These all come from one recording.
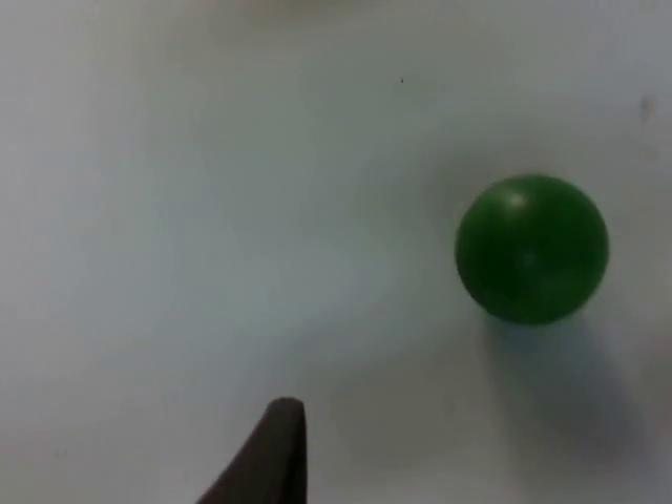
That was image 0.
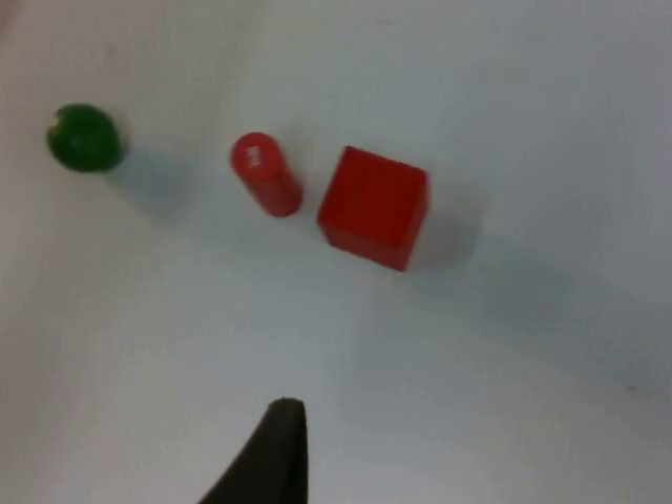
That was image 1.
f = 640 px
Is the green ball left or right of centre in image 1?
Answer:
Left
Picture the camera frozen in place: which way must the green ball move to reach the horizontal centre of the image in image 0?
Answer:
Left
